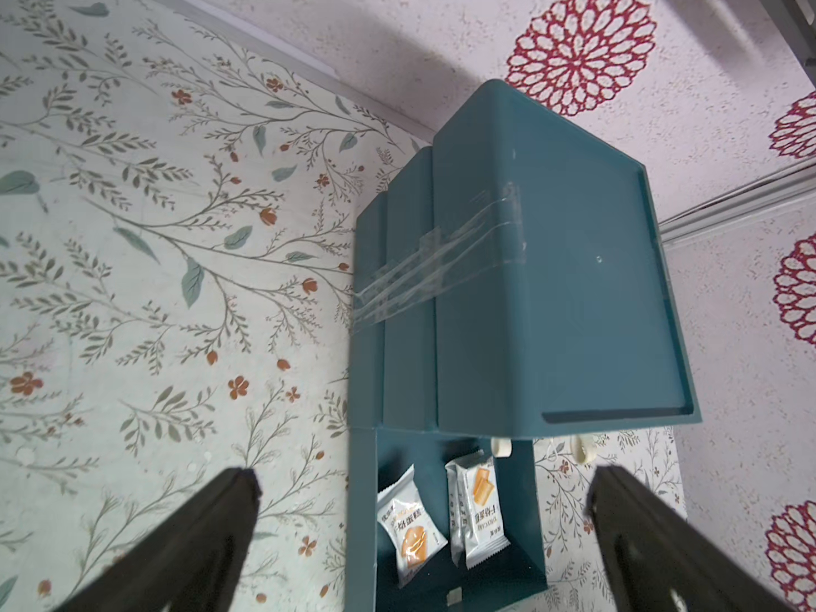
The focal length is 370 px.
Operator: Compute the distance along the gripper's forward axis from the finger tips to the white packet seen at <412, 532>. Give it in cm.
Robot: 14.2
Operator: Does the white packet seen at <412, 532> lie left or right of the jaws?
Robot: left
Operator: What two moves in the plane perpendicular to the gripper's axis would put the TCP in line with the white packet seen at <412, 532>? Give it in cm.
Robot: left: 1.8, down: 26.0
